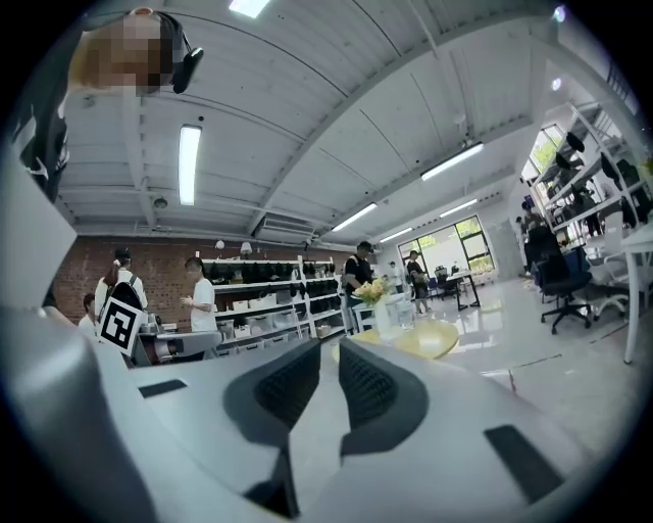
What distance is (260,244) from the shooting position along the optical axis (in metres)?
3.422

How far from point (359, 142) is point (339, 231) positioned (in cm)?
298.9

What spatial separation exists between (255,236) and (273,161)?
185.0 centimetres

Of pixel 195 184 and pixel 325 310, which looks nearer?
pixel 195 184

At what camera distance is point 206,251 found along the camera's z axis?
261.1cm

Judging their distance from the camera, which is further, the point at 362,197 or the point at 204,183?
the point at 362,197

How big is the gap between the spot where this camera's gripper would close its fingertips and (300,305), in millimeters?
3290

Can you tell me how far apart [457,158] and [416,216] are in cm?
258.6

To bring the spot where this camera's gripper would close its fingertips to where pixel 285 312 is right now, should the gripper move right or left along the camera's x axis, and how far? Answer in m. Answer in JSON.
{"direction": "left", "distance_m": 0.801}

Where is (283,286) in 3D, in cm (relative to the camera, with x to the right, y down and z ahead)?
(-92.3, 49.9, 300.2)

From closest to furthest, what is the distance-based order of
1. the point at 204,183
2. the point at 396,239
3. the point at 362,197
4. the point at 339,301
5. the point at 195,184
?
the point at 195,184
the point at 204,183
the point at 362,197
the point at 339,301
the point at 396,239

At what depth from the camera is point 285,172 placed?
2.036 meters

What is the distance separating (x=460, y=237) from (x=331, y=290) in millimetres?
5016

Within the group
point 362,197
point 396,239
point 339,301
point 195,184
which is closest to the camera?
point 195,184

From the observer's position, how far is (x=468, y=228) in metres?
4.277

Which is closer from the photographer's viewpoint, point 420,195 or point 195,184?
point 195,184

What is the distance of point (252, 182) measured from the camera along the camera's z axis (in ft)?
7.123

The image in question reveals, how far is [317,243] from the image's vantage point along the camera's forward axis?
4343 mm

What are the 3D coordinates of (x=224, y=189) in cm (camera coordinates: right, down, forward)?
(-172.9, -120.5, 213.0)

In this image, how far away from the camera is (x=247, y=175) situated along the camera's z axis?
6.579 ft

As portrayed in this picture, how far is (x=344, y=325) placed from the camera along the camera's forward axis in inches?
147.50

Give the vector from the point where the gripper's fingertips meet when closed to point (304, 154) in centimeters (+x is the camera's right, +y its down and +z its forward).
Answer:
(-30.1, -140.9, 159.4)

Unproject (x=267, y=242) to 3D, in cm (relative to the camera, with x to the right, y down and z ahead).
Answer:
(-148.4, -46.7, 356.6)

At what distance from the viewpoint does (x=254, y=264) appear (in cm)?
264.3

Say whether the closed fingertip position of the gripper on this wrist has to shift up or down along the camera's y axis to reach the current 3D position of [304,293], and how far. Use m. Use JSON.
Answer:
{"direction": "down", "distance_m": 0.624}

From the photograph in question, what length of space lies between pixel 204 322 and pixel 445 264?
21.881 feet

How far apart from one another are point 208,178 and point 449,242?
6.856 metres
